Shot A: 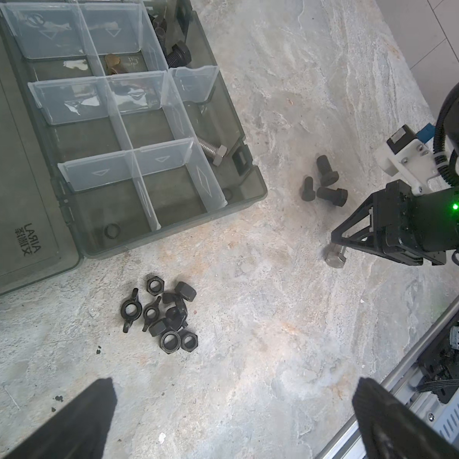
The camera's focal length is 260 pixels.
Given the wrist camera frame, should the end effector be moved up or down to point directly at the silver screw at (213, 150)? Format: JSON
{"result": "up"}
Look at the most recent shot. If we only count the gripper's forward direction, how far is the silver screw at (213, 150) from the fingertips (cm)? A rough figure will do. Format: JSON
{"result_cm": 28}
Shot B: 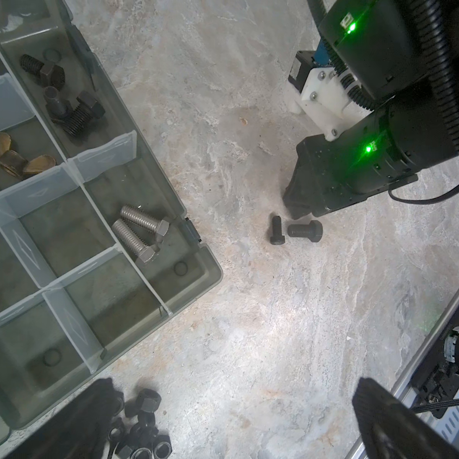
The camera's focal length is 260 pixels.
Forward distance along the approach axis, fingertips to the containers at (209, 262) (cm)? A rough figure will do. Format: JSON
{"result_cm": 17}
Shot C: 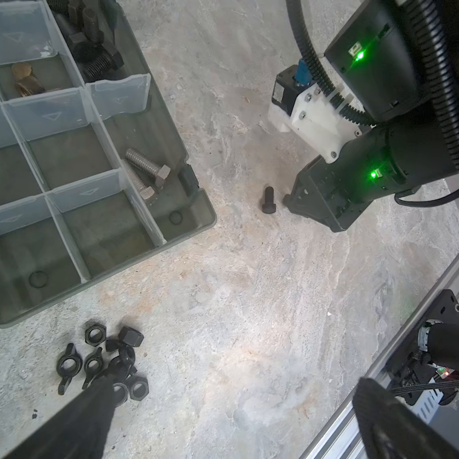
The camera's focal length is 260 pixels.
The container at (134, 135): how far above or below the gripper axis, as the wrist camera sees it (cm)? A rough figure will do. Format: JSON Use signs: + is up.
{"up_cm": 6}
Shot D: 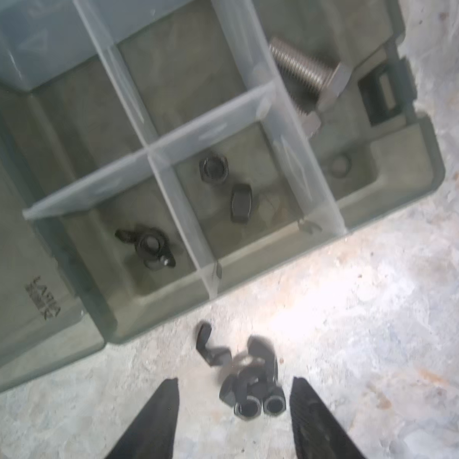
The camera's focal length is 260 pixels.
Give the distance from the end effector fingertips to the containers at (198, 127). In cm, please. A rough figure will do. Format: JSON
{"result_cm": 10}
